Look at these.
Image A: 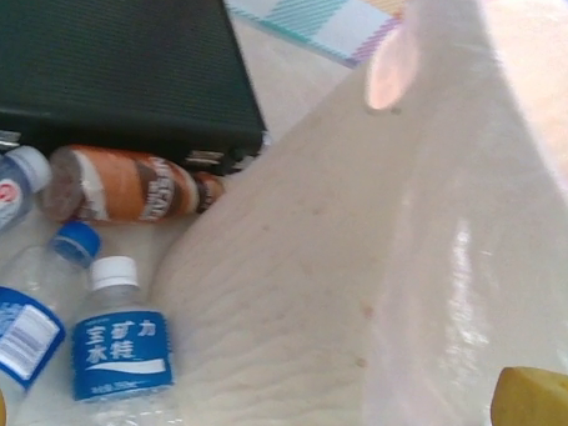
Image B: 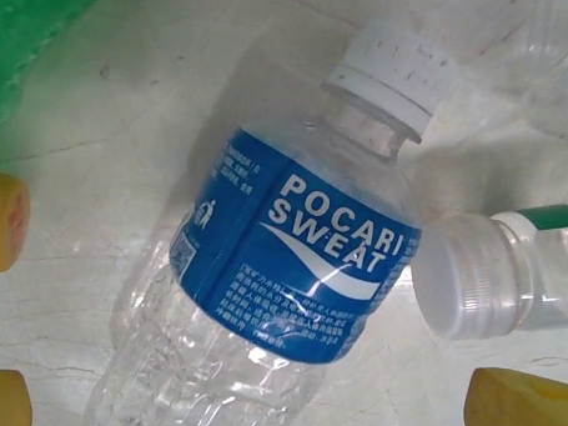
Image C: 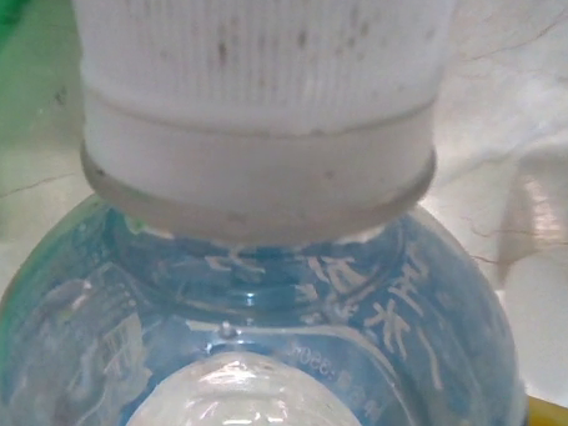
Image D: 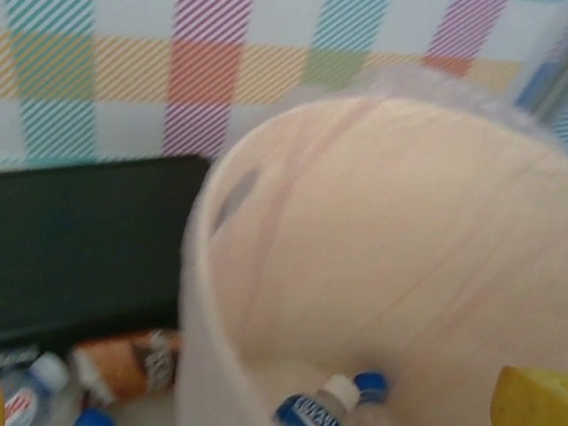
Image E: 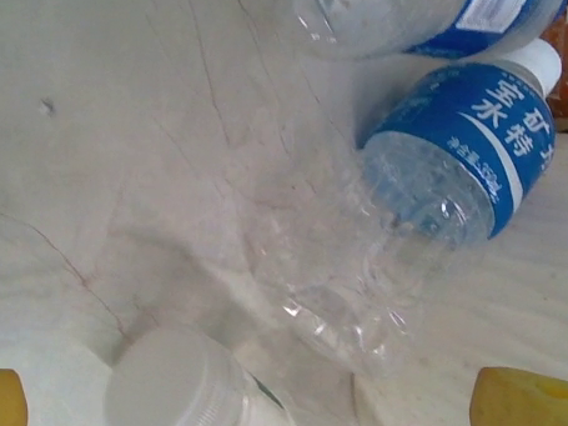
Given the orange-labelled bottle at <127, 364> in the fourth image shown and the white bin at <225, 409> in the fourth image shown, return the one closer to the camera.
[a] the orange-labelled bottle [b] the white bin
b
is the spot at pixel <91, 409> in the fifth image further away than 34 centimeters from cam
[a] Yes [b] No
b
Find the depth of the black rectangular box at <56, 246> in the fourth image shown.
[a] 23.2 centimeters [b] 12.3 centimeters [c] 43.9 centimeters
c
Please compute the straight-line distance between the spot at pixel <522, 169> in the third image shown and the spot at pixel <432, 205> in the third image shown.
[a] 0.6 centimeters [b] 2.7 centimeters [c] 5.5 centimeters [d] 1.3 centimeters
b
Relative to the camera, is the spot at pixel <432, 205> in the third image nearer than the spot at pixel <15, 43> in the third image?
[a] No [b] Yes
a
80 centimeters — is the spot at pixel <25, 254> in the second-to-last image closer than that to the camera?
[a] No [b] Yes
b
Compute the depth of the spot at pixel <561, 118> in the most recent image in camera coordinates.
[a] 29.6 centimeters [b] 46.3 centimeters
a
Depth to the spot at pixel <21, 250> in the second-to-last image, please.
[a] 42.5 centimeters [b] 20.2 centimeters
a
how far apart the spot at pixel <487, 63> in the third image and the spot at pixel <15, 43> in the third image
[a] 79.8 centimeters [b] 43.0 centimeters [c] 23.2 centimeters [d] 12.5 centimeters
d
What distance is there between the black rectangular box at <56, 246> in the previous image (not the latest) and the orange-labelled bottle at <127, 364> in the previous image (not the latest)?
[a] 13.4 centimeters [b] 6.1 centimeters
a
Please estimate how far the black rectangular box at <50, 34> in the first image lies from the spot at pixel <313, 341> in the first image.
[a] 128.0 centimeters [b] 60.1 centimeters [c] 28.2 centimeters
c
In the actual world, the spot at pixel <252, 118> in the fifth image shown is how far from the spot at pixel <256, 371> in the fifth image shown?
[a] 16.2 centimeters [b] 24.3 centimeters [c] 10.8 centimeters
c
